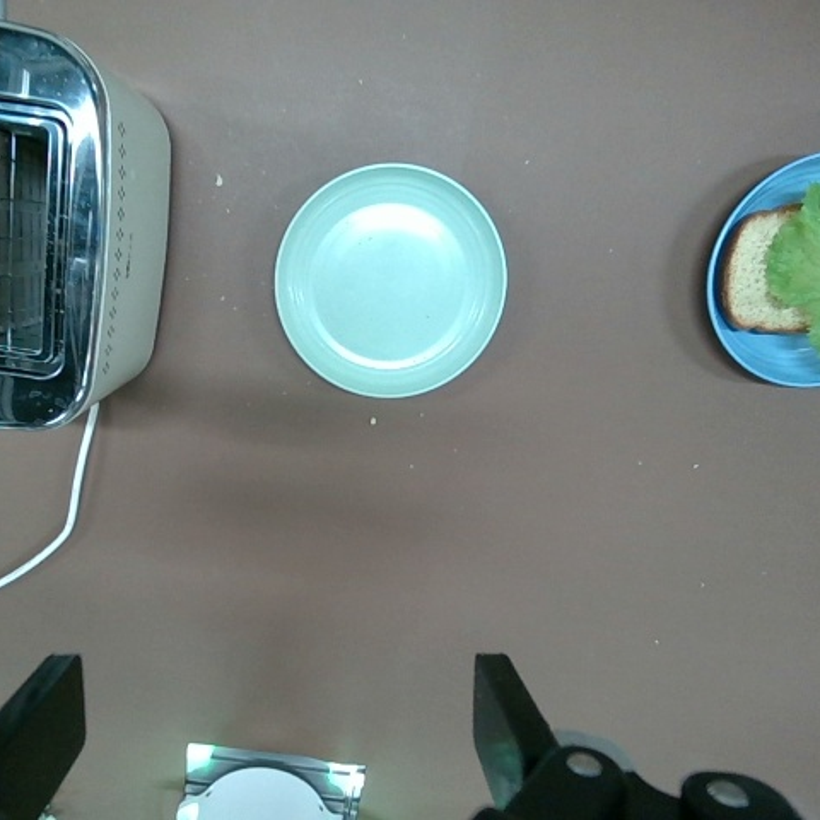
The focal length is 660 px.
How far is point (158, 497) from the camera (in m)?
0.649
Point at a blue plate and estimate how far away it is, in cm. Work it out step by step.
Pixel: (392, 265)
Edge pixels: (391, 164), (391, 397)
Apparent size = 397 - 164 = 233 px
True size ≈ 19.8 cm
Distance = focal length · true size / apparent size = 660 · 19.8 / 233 = 56.1 cm
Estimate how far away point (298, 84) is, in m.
0.552
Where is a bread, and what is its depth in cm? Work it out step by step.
Pixel: (749, 306)
Edge pixels: (757, 212), (765, 330)
Apparent size = √((765 - 757)² + (330 - 212)²) = 118 px
True size ≈ 10.1 cm
Distance = focal length · true size / apparent size = 660 · 10.1 / 118 = 56.5 cm
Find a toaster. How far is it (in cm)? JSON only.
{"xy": [69, 149], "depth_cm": 39.6}
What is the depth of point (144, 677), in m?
0.703
